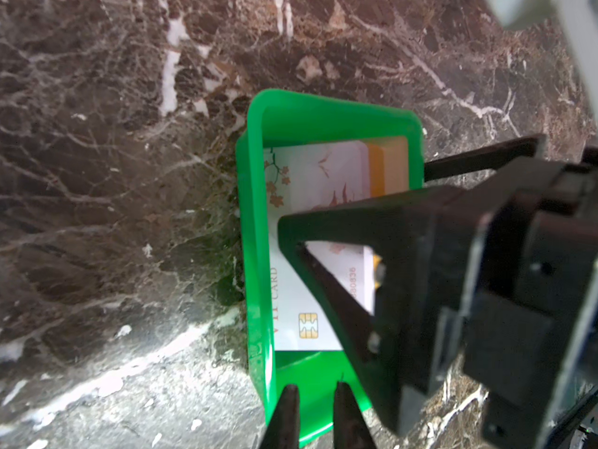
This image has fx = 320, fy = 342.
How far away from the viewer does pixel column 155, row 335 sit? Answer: 139 millimetres or so.
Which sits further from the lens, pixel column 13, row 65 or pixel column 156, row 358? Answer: Pixel column 156, row 358 is deeper.
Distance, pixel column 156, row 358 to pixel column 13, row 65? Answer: Roughly 114 millimetres in a straight line.
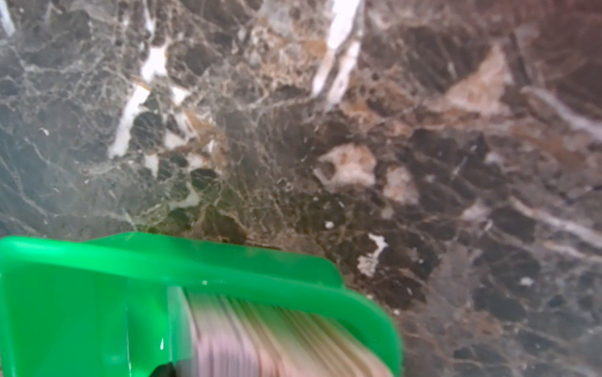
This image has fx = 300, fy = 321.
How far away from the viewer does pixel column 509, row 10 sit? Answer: 83 millimetres or so.
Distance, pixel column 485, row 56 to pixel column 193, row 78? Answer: Roughly 78 millimetres in a straight line.
